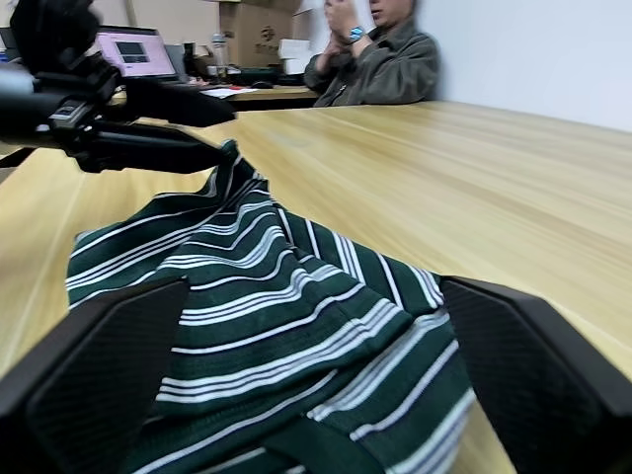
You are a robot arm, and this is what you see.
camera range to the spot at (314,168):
41.8cm
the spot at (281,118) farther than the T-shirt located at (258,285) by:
53.9cm
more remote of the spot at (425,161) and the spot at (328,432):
the spot at (425,161)
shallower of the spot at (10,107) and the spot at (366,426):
the spot at (366,426)
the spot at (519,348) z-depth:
6.2cm
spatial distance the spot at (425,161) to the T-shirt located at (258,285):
36.0cm
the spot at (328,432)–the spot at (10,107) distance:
27.5cm
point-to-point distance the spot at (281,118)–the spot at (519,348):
76.1cm
